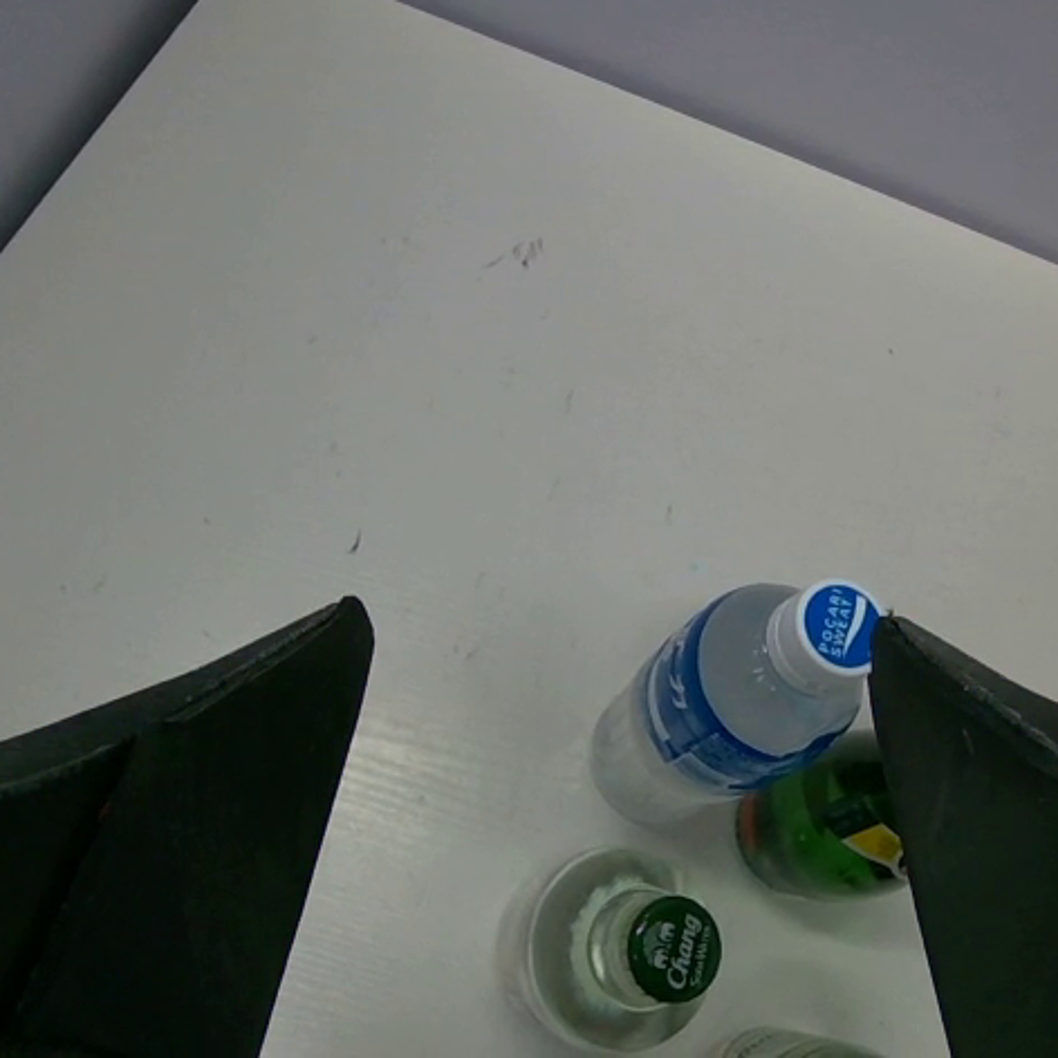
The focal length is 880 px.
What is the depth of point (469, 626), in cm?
43.0
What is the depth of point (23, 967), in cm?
7.0
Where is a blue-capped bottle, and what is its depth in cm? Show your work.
Position in the image: (752, 689)
Edge pixels: (679, 632), (801, 767)
Span in the image = sqrt((801 - 679)^2 + (767 - 632)^2) = 182 px
Actual span ≈ 5.9 cm
Distance = focal length * actual span / span in the image = 880 * 5.9 / 182 = 28.5 cm
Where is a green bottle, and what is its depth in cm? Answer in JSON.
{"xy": [817, 834], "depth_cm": 34.5}
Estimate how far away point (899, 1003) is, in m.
0.410
